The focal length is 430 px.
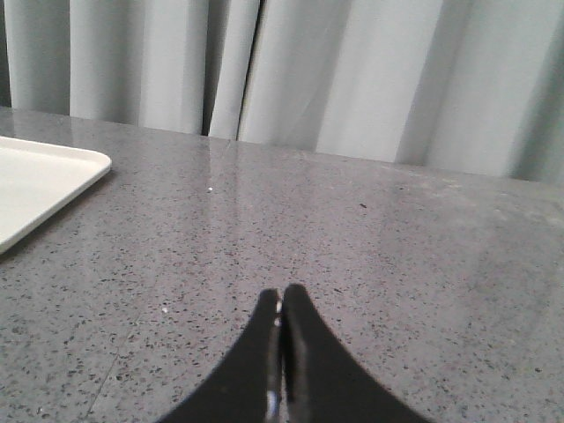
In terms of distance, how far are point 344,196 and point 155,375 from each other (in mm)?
315

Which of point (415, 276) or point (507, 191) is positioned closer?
point (415, 276)

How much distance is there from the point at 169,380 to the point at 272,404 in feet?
0.548

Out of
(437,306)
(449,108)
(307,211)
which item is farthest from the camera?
(449,108)

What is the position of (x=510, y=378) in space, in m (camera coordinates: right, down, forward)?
(0.132, 0.101, 0.249)

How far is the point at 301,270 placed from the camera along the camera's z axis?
0.325 meters

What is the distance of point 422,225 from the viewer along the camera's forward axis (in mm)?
439

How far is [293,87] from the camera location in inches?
24.40

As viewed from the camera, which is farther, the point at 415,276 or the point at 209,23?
the point at 209,23

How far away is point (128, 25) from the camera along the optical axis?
613mm

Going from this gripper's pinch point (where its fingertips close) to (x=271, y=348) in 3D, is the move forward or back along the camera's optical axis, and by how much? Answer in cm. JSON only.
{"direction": "back", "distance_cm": 3.4}

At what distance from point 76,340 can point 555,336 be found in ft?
0.982

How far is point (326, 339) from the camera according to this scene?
0.278 ft

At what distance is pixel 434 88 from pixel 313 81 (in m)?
0.176

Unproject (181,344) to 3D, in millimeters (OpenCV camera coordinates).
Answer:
(-53, 77, 236)

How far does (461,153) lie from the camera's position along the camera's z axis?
26.48 inches

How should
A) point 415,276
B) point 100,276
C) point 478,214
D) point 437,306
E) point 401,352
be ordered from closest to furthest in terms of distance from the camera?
point 401,352 < point 100,276 < point 437,306 < point 415,276 < point 478,214

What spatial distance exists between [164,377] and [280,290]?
10.3cm

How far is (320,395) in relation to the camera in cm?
6.6

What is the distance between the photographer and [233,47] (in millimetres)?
581

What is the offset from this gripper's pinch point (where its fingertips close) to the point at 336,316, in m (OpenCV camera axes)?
(0.033, 0.042, 0.162)

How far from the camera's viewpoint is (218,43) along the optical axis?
1.957 feet

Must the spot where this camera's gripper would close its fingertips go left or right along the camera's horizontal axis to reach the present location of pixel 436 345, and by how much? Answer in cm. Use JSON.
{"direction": "right", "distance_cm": 9.3}

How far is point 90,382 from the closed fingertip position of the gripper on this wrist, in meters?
0.138

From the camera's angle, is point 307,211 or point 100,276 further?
point 307,211

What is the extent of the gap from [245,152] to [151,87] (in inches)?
6.86

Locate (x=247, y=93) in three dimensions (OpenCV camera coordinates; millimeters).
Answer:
(-45, -152, 613)
